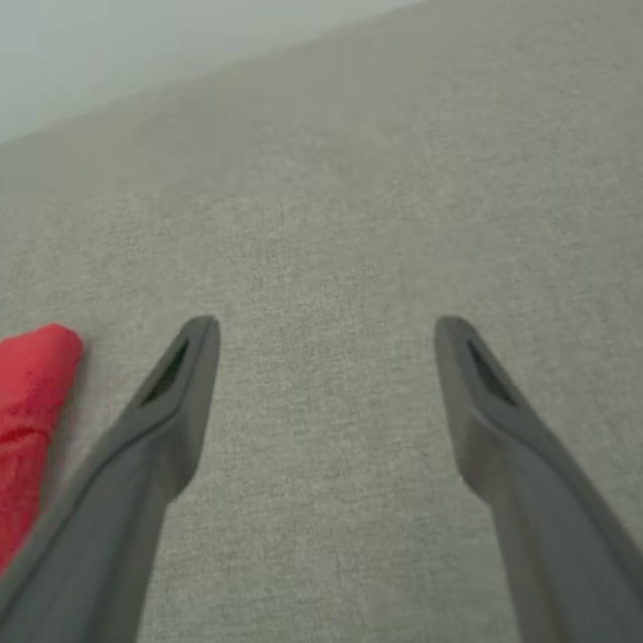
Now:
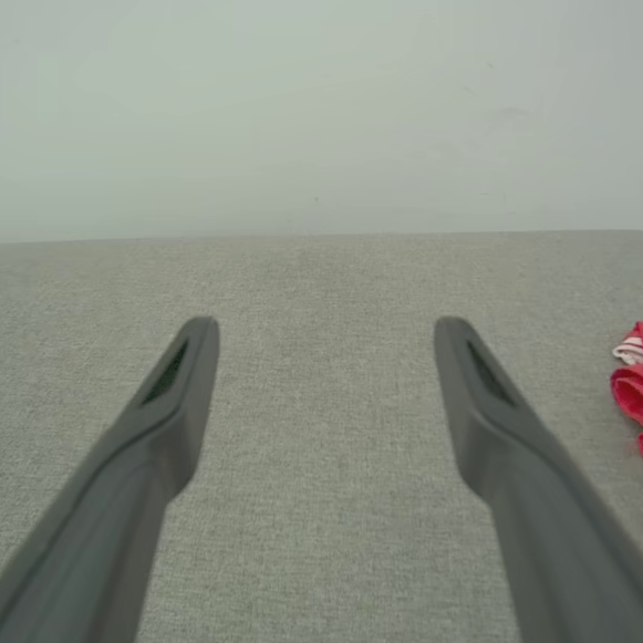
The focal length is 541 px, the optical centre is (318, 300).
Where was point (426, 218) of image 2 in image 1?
[330, 19]
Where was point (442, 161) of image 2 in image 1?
out of view
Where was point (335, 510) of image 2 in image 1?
[226, 361]
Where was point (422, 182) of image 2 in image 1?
out of view
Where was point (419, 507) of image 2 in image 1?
[310, 333]
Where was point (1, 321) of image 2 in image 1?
out of view
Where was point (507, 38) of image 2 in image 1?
out of view
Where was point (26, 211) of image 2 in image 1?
out of view
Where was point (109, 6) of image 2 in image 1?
out of view
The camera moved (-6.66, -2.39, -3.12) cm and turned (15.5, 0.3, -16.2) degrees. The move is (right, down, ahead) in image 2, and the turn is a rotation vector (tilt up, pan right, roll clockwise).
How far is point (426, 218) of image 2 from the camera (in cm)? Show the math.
Match in image 1: (330, 19)
Lens distortion: small
Corrected for the turn = (330, 19) rotated by (-15.5, -0.3, 16.2) degrees = (378, 196)
Shift in x = 378 - 426 = -48 px
Pixels from centre = 378 - 318 = 60 px
Depth = (focal length · move right - pixels from centre · move ahead) / shift = (541 · (-6.66) - 60 · (-3.12)) / (-48) = (-3603.06 - (-187.2)) / (-48) = -3415.86 / (-48) = 71.2 cm
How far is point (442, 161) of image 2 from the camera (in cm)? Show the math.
Match in image 1: out of view, so can't triangulate
Depth ≈ 66.3 cm
